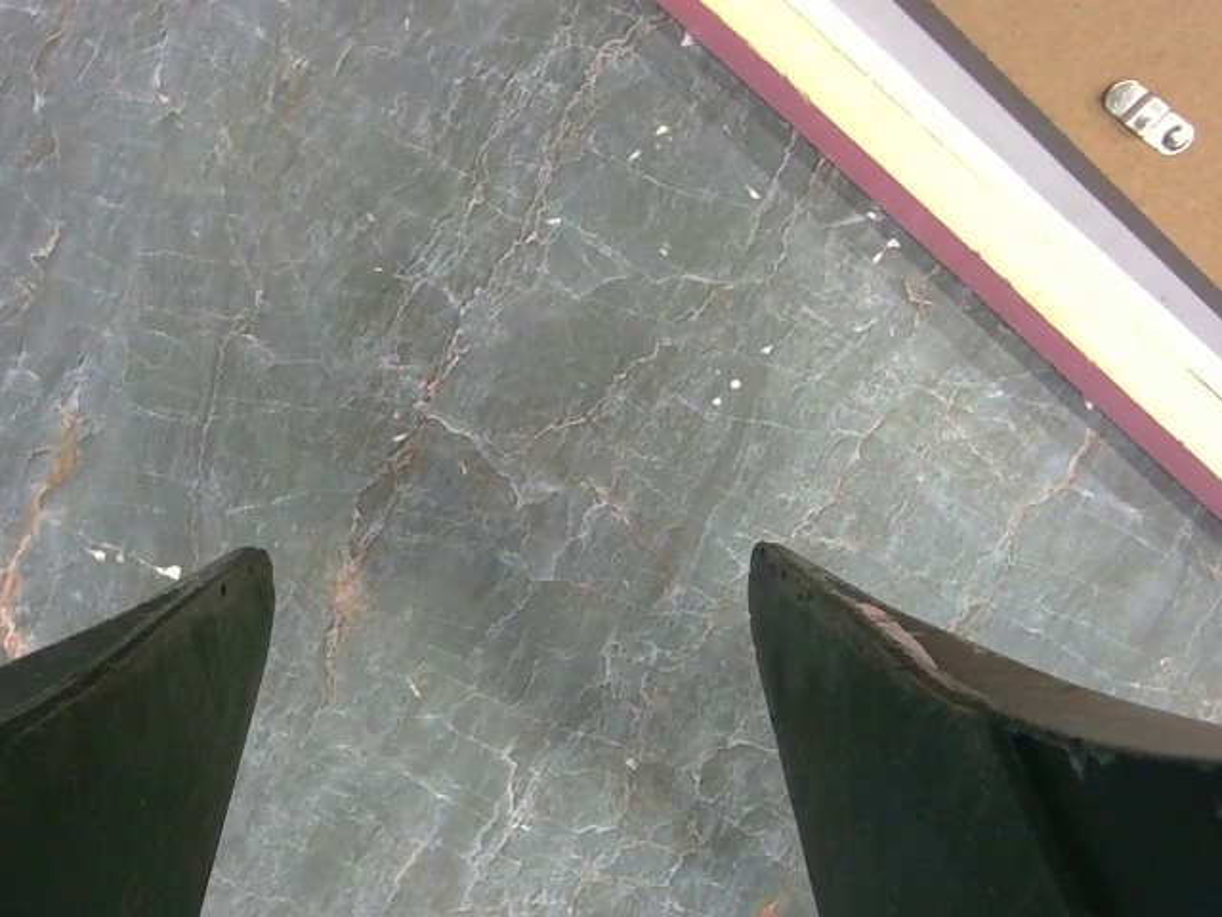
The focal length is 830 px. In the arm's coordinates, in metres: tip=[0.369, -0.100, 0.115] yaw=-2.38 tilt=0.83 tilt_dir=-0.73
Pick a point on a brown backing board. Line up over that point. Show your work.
Brown backing board: at (1215, 56)
Spot straight below the gripper: (541, 503)
Error right in the image ≈ 0.167 m
Error up in the image ≈ 0.113 m
Image right, in the arm's axes = (cos(yaw), sin(yaw)) = (cos(-2.38), sin(-2.38)) = (-0.724, -0.690)
Image up, in the arm's axes = (-sin(yaw), cos(yaw)) = (0.690, -0.724)
Move = error right × image right + error up × image up = 0.167 × (-0.724, -0.690) + 0.113 × (0.690, -0.724) = (-0.043, -0.197) m
Target = tip + move = (0.369, -0.100) + (-0.043, -0.197) = (0.326, -0.297) m
Distance to move = √((-0.043)² + (-0.197)²) = 0.202 m
Lined up before the move (within 0.02 m)? 0.202 ≥ 0.02, so no
